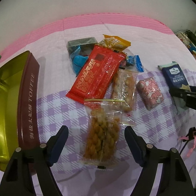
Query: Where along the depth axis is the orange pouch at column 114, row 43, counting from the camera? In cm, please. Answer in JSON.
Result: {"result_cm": 15.6}
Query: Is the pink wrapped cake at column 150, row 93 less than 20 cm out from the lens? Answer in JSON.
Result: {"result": true}
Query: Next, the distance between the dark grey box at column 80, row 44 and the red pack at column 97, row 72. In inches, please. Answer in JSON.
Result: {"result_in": 2.8}
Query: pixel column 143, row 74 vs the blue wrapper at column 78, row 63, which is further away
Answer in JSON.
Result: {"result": "pixel column 143, row 74"}
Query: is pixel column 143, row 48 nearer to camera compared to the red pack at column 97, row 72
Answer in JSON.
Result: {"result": false}
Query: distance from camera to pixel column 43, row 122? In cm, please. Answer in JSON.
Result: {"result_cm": 12.8}
